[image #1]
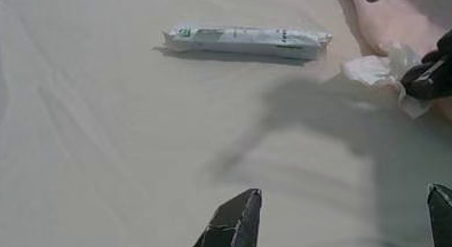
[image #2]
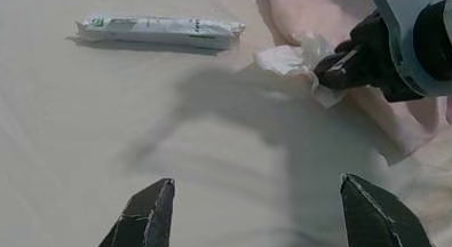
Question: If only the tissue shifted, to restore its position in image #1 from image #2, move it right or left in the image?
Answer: right

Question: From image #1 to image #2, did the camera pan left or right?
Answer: right

